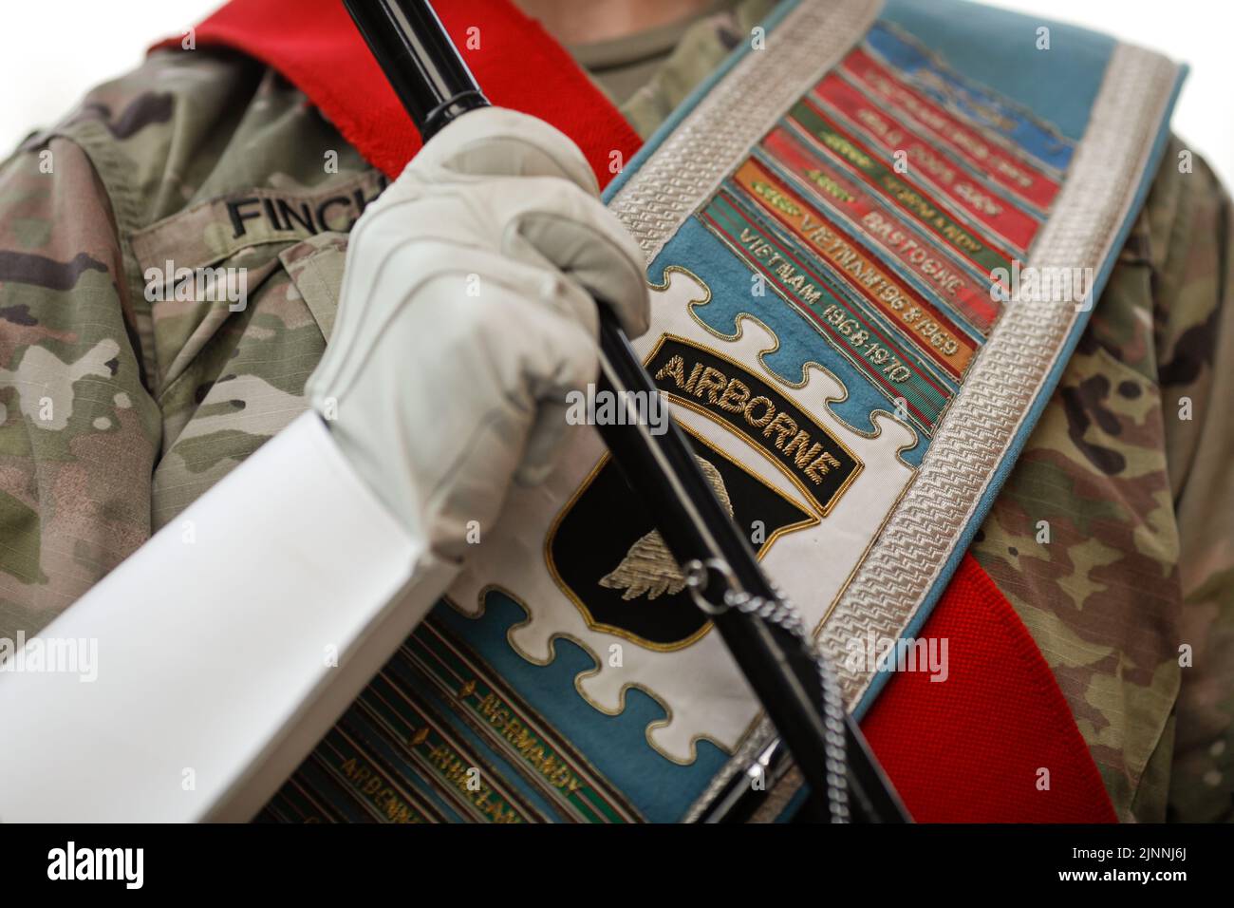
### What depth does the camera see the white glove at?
I'd estimate 383 mm.

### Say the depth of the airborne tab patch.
The airborne tab patch sits about 479 mm away.

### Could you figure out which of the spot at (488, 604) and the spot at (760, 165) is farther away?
The spot at (760, 165), by depth.

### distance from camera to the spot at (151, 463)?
The spot at (151, 463) sits about 476 mm away.

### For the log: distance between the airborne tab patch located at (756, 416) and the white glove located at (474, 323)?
That's roughly 130 mm.

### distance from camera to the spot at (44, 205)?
506 mm.

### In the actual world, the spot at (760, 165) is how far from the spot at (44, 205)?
Close to 260 mm.

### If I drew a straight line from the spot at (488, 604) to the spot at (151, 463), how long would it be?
Just about 126 mm.

